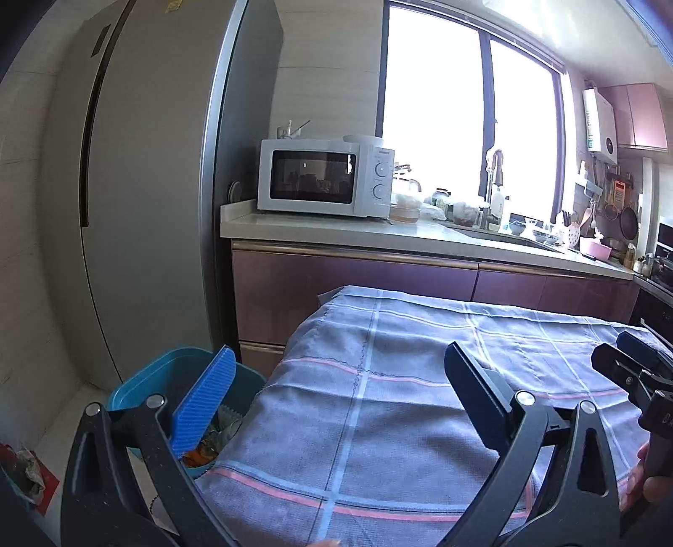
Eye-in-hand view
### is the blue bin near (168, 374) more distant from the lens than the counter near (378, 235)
No.

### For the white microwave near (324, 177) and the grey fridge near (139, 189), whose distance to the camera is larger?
The white microwave.

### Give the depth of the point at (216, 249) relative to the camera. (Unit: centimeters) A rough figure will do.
About 64 cm.

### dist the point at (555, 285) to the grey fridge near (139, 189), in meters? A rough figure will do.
About 1.37 m.

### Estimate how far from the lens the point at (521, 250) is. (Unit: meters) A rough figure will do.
About 0.69 m.

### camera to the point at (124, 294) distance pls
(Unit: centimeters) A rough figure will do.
About 58 cm.

